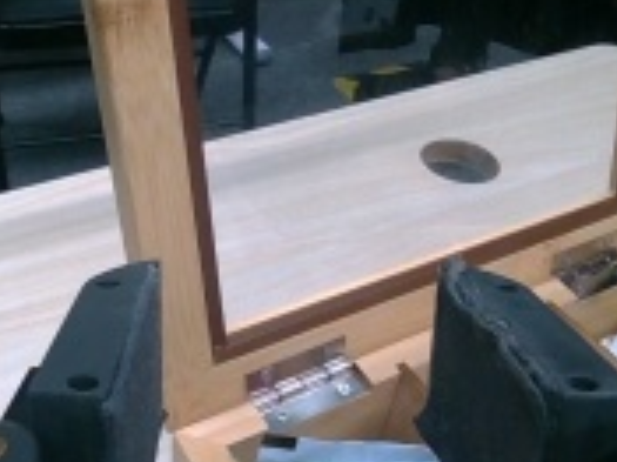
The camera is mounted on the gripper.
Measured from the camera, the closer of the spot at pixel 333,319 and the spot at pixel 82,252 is the spot at pixel 333,319.
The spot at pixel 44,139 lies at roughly 1584mm from the camera.
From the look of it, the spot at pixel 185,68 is 195mm from the camera.
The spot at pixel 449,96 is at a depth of 259mm.
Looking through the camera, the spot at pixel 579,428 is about 75mm away.
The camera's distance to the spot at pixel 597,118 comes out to 302mm.
